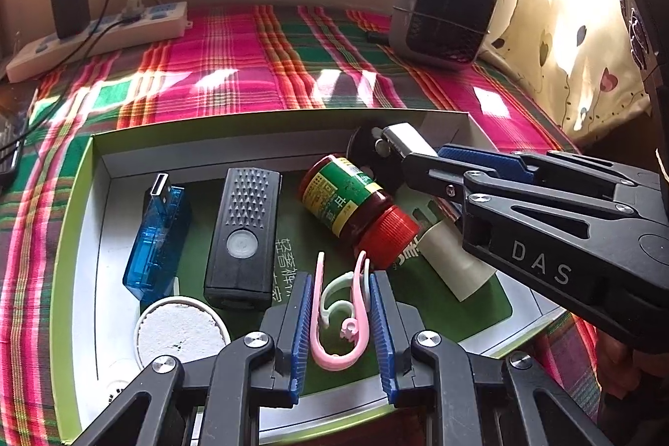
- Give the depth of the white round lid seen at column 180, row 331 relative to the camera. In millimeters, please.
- 81 mm.
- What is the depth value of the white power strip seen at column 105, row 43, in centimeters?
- 23.2 cm.
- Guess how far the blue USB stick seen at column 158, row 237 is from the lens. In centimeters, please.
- 11.3 cm.
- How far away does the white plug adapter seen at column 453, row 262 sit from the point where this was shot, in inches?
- 5.5 in.
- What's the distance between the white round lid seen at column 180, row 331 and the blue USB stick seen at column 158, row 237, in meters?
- 0.048 m.
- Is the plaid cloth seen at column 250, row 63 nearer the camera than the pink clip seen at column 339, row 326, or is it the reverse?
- The pink clip.
